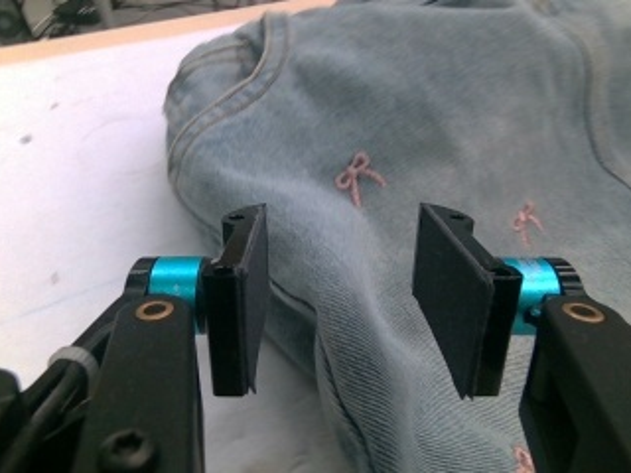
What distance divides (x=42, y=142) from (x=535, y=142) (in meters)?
0.260

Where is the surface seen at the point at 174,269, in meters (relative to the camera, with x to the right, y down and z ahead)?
(-0.028, 0.006, 0.084)

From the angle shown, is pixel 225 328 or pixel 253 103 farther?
pixel 253 103

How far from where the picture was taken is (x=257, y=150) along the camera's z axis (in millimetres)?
176

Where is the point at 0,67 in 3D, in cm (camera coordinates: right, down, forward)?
(-20.5, -11.0, 27.3)

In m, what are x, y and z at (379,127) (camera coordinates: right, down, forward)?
(0.029, -0.050, 0.197)

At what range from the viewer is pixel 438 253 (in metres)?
0.103

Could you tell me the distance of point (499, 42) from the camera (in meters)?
0.221

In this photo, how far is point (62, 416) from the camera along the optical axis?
0.060 m

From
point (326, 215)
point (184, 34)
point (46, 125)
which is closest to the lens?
point (326, 215)

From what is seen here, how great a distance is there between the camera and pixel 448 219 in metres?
0.106

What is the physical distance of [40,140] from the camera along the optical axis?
0.224 meters

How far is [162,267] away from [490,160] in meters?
0.179

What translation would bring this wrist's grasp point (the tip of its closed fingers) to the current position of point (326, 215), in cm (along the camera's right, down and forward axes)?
(-0.3, -1.5, 4.7)

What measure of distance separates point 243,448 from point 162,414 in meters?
0.089

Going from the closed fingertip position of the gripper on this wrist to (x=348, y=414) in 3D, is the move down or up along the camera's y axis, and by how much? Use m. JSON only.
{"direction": "down", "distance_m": 0.035}

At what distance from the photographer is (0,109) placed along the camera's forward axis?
24.1cm

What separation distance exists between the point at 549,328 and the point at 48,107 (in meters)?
0.276

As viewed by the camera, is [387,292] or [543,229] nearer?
[387,292]

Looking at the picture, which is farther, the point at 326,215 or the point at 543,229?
the point at 543,229

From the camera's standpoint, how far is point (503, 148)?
0.712ft

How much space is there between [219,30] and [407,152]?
20.9 centimetres

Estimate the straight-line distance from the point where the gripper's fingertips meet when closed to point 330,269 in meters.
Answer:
0.014

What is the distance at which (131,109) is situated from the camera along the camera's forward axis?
0.816ft

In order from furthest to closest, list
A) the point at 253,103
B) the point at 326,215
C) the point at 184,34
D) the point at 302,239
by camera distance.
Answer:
the point at 184,34 > the point at 253,103 > the point at 326,215 > the point at 302,239

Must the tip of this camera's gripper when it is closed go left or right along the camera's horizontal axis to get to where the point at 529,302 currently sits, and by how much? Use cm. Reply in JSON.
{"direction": "right", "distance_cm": 3.4}

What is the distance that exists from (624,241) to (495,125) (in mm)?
80
